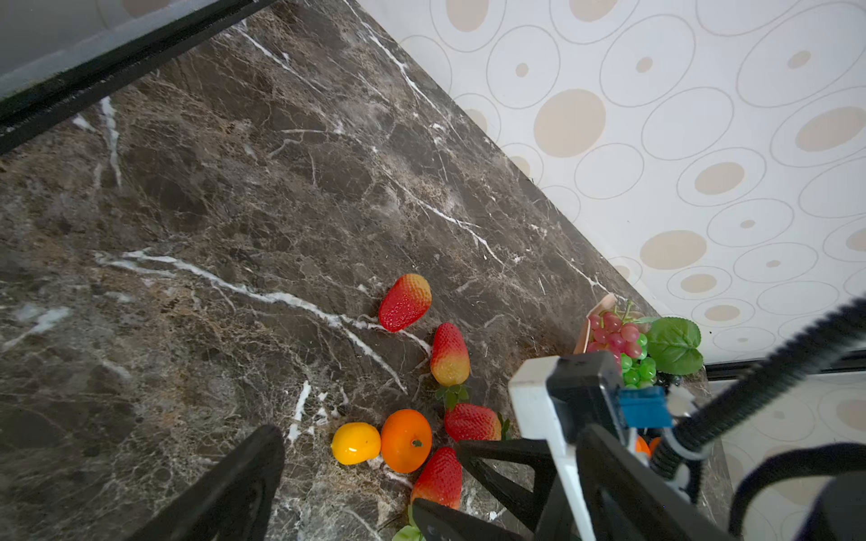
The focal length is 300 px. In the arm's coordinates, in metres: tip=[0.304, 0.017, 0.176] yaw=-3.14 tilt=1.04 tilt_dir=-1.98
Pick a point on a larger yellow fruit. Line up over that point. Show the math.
Larger yellow fruit: at (356, 444)
Spot straight below the gripper: (294, 436)
Error right in the picture ≈ 0.040 m
Error up in the picture ≈ -0.006 m
Picture right, in the arm's axes = (cos(yaw), sin(yaw)) = (cos(-3.14), sin(-3.14)) = (-1.000, -0.002)
Picture up, in the arm's axes = (-sin(yaw), cos(yaw)) = (0.002, -1.000)
Move = error right * picture right + error up * picture up = 0.040 * (-1.000, -0.002) + (-0.006) * (0.002, -1.000) = (-0.040, 0.006) m
New position = tip + move = (0.304, 0.017) + (-0.040, 0.006) = (0.264, 0.023) m
Distance to move = sqrt((-0.040)^2 + 0.006^2) = 0.040 m
Lined up before the move (within 0.02 m)? 0.040 >= 0.02, so no
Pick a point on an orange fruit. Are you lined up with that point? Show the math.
Orange fruit: at (407, 434)
Spot straight below the gripper: (294, 436)
Error right in the picture ≈ 0.078 m
Error up in the picture ≈ -0.001 m
Picture right, in the arm's axes = (cos(yaw), sin(yaw)) = (cos(-3.14), sin(-3.14)) = (-1.000, -0.002)
Picture up, in the arm's axes = (-sin(yaw), cos(yaw)) = (0.002, -1.000)
Move = error right * picture right + error up * picture up = 0.078 * (-1.000, -0.002) + (-0.001) * (0.002, -1.000) = (-0.078, 0.001) m
New position = tip + move = (0.304, 0.017) + (-0.078, 0.001) = (0.226, 0.018) m
Distance to move = sqrt((-0.078)^2 + 0.001^2) = 0.078 m
Lined up (within 0.02 m)? 0.078 >= 0.02, so no
